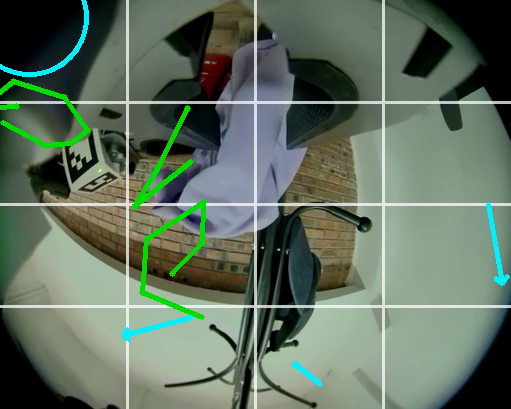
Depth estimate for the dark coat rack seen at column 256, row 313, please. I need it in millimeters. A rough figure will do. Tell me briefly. It's 154 mm away.
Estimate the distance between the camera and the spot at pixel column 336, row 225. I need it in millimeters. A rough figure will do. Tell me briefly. Maybe 648 mm.
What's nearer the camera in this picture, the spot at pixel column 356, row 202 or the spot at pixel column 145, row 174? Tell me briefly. The spot at pixel column 145, row 174 sits closer.
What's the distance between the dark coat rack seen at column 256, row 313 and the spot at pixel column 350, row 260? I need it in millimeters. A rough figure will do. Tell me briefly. 826 mm or so.
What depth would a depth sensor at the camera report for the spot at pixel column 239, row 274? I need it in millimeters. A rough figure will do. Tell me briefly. About 548 mm from the camera.
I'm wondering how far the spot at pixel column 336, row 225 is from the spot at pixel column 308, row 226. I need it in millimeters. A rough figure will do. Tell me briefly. Somewhere around 209 mm.
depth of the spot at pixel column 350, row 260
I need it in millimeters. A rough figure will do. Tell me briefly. 641 mm or so.
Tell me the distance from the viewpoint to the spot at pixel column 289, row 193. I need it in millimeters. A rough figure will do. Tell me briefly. Looks like 626 mm.
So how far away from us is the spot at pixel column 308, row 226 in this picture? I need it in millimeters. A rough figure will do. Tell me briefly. 623 mm from the camera.
